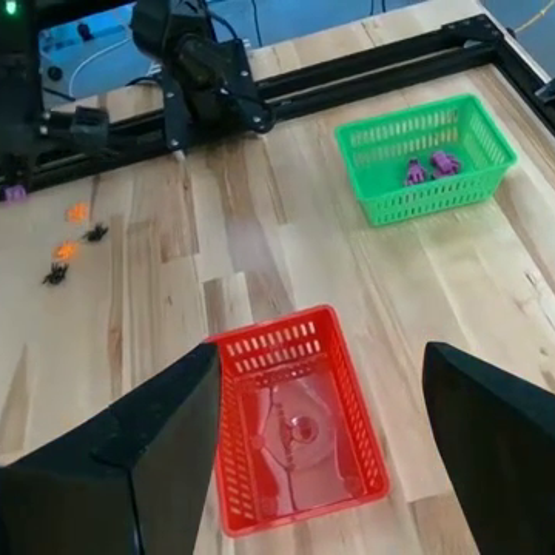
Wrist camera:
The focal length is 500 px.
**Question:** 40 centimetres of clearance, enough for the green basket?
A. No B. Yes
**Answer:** B.

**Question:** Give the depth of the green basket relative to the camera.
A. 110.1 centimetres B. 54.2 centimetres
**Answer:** B.

